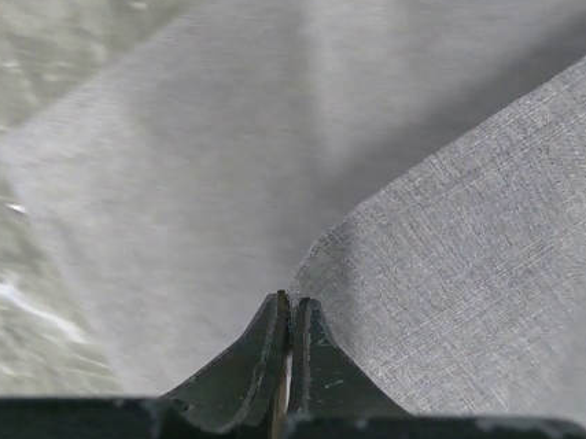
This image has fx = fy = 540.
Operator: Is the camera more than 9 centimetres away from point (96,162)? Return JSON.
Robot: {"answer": true}
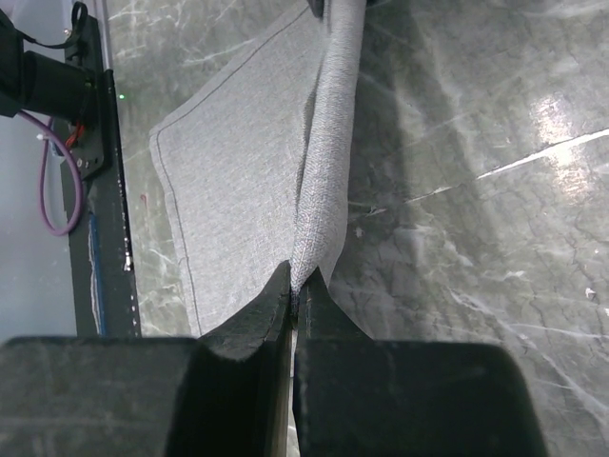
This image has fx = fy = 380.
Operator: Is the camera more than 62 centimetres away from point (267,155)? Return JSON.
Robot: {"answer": false}
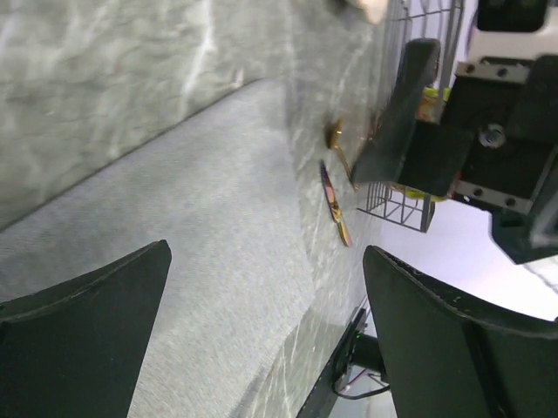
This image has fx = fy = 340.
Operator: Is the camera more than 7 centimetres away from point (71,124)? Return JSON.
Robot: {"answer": true}
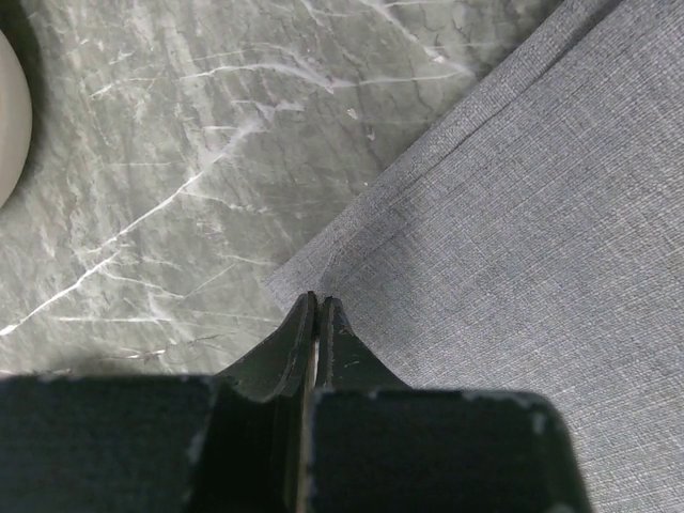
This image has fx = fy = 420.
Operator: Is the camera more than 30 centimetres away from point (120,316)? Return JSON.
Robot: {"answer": false}
